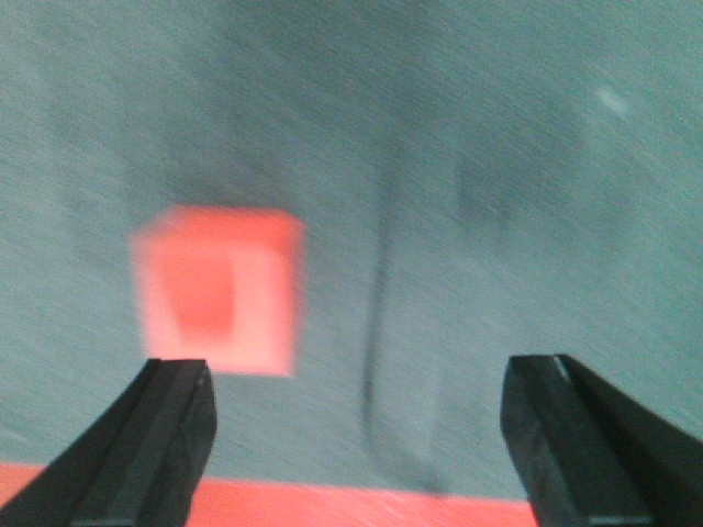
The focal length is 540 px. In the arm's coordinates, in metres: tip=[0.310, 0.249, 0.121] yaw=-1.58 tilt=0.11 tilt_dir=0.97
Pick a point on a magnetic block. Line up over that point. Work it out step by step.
Magnetic block: pixel (218, 271)
Where the gripper would land: (364, 295)
Error right in the image ≈ -0.041 m
Error up in the image ≈ 0.011 m
Image right, in the arm's axes = (cos(yaw), sin(yaw)) = (cos(-1.58), sin(-1.58)) = (-0.009, -1.000)
Image up, in the arm's axes = (-sin(yaw), cos(yaw)) = (1.000, -0.009)
Move = error right × image right + error up × image up = -0.041 × (-0.009, -1.000) + 0.011 × (1.000, -0.009) = (0.011, 0.041) m
Target = tip + move = (0.310, 0.249) + (0.011, 0.041) = (0.321, 0.290) m
Length of the move = √(0.011² + 0.041²) = 0.042 m
Lined up before moving (within 0.02 m)? 0.042 ≥ 0.02, so no
